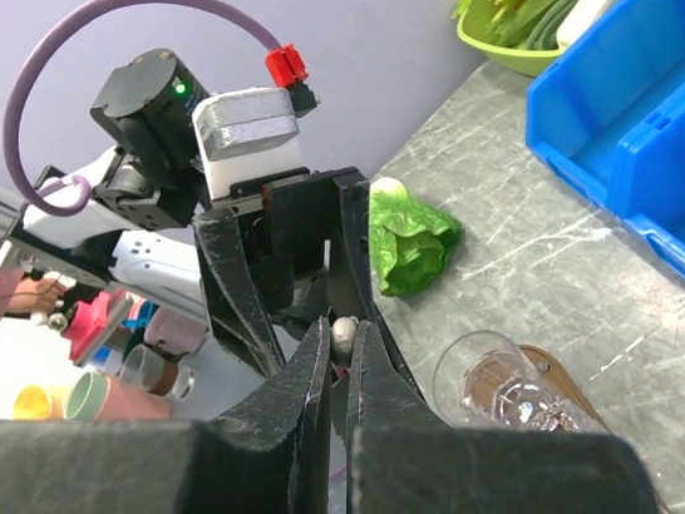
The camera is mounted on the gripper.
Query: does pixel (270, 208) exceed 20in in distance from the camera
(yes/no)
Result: no
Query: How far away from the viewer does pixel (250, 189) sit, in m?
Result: Around 0.277m.
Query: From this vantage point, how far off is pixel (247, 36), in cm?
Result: 71.4cm from the camera.
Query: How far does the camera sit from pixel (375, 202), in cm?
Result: It's roughly 63.3cm from the lens.
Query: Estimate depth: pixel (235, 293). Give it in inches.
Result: I'd estimate 10.4in.
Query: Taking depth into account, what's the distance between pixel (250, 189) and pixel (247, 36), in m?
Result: I get 0.524m.
